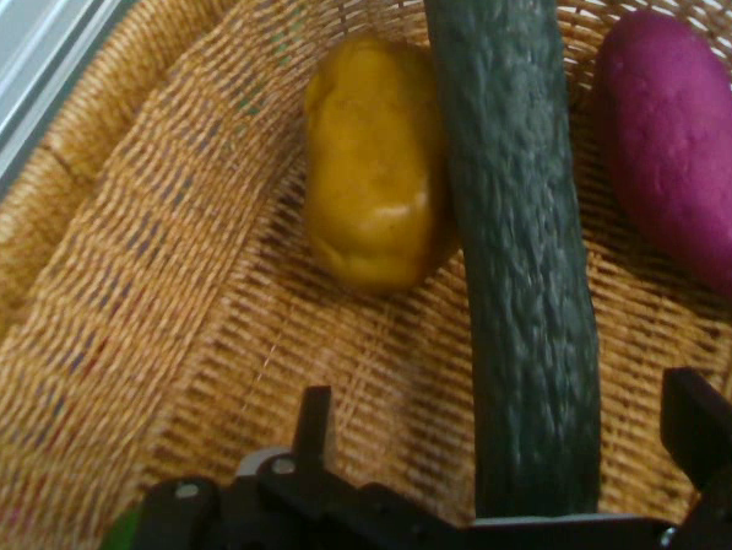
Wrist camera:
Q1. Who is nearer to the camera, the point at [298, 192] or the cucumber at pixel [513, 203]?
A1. the cucumber at pixel [513, 203]

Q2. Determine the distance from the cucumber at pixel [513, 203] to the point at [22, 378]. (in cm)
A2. 15.9 centimeters

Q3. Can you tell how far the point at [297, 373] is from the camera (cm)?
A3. 25.6 centimeters

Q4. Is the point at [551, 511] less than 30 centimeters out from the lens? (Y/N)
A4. Y

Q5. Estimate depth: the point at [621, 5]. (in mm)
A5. 269 millimeters

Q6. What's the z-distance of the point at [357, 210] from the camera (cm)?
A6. 21.9 centimeters

